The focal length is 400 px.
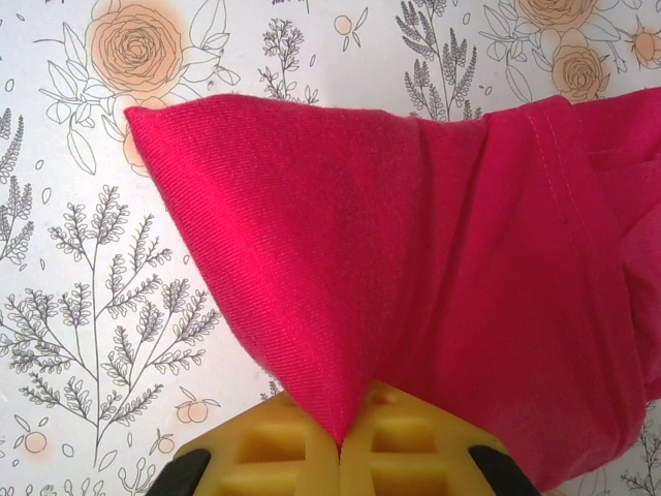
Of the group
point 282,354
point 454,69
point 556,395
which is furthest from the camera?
point 454,69

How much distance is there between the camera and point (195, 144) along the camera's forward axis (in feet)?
0.222

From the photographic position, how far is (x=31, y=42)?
0.167m

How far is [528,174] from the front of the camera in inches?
6.82

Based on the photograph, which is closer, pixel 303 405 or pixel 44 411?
pixel 303 405

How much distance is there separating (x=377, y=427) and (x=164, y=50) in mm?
175

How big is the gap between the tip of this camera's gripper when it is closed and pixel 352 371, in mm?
24

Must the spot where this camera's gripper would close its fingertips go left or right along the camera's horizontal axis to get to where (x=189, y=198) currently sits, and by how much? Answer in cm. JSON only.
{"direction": "left", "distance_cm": 2.6}

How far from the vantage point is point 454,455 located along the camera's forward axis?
0.198 feet

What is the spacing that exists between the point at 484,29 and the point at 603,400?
0.172 meters

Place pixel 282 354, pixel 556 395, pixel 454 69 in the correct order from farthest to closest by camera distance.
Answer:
pixel 454 69, pixel 556 395, pixel 282 354

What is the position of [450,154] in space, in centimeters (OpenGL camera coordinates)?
(4.8, 3.8, -16.3)

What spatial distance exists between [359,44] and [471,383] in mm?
153

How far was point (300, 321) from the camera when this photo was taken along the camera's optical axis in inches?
2.75

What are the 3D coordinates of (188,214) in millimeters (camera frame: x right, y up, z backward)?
(-25, 6, -69)

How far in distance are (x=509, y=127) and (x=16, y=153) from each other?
0.211 metres

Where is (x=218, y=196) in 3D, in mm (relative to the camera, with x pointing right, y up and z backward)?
(-19, 9, -68)

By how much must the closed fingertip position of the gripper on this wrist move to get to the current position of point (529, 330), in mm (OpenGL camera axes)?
(80, 2, -73)

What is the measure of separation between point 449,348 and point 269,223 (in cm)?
11.4

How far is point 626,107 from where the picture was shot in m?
0.183

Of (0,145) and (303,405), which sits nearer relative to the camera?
(303,405)

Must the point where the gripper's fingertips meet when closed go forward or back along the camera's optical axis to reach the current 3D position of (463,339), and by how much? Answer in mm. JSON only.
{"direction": "forward", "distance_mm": 67}

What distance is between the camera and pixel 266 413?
0.075 m

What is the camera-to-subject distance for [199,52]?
0.570ft

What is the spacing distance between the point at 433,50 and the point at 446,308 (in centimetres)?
11.7

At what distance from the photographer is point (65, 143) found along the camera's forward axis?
0.556 feet
